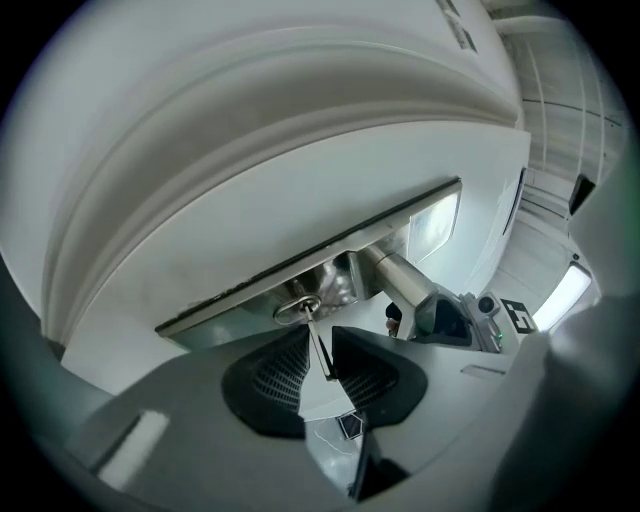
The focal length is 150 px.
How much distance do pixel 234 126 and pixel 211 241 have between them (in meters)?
0.07

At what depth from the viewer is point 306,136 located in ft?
0.23

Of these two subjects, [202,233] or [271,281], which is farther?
[271,281]

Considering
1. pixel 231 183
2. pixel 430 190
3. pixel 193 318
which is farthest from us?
pixel 430 190

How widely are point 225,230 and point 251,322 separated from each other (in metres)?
0.07

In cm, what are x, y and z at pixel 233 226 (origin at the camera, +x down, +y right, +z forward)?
(-1.4, -4.6, 7.5)

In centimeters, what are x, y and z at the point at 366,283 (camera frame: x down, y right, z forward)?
(2.6, 4.2, 12.6)

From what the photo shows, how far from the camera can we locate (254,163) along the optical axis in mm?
67

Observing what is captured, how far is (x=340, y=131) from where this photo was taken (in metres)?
0.07

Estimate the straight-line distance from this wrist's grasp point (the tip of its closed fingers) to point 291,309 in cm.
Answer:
3.2

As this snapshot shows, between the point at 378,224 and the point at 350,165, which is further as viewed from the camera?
the point at 378,224

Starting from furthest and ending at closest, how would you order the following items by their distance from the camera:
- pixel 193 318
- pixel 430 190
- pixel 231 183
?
pixel 430 190, pixel 193 318, pixel 231 183

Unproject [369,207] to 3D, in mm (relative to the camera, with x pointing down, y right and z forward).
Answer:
(-32, 36, 99)

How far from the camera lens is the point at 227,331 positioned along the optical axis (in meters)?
0.10

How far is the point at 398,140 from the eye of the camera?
8.0cm

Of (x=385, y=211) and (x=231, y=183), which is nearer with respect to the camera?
(x=231, y=183)

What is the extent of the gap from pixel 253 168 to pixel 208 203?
0.03 meters

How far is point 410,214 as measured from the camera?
0.351 feet

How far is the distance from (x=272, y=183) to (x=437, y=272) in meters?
0.26

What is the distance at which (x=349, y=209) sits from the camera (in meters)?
0.10

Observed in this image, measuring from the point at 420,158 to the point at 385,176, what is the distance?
4.0 cm

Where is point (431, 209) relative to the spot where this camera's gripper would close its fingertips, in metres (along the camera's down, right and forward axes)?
(-0.092, 0.092, 0.002)

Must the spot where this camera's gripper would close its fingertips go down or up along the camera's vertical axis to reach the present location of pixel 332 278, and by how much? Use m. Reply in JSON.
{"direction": "up", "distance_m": 0.035}

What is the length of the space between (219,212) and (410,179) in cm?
13.0

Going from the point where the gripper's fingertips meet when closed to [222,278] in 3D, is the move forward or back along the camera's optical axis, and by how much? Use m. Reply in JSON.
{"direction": "back", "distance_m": 0.023}

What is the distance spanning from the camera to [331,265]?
4.08 inches

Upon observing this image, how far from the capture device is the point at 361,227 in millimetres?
105
